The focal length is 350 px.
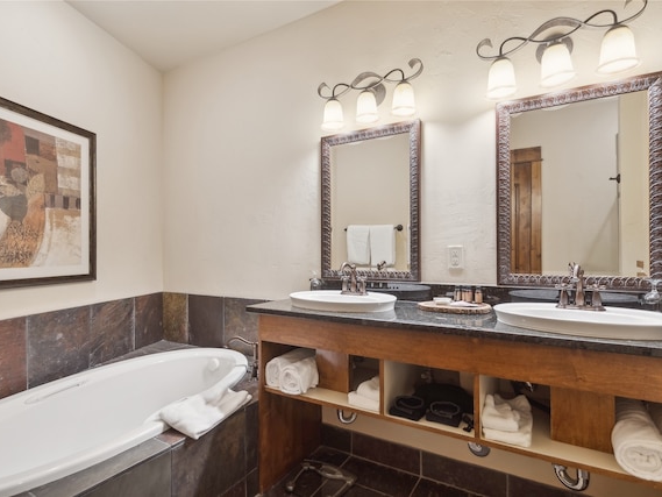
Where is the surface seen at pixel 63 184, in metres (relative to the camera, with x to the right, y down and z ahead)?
(-1.51, -0.36, 1.91)

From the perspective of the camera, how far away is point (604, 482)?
1.43 meters

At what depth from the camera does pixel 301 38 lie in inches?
82.6

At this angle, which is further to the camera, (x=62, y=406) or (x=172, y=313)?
(x=172, y=313)

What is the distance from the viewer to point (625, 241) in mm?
1409

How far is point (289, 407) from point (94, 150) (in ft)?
6.24

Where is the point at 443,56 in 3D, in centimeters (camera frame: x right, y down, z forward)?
(55, -94, 173)

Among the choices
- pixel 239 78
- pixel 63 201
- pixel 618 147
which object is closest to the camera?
pixel 618 147

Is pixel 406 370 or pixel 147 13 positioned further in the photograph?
pixel 147 13

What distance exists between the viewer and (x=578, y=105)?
1473mm

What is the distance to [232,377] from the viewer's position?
68.2 inches

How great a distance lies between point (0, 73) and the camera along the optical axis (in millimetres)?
1632

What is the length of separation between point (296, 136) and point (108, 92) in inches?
50.4

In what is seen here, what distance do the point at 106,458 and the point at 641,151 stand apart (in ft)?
7.22

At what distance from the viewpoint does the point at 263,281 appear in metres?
2.21

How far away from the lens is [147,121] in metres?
2.50

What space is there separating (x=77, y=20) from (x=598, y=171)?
283 cm

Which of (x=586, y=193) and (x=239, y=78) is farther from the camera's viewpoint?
(x=239, y=78)

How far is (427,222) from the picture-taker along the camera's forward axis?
1763 millimetres

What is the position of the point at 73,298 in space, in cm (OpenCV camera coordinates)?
(-149, 29, 197)

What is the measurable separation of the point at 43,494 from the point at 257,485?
2.92ft

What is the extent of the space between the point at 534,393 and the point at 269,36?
2.41 meters

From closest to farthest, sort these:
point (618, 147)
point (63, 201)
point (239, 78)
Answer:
point (618, 147) → point (63, 201) → point (239, 78)
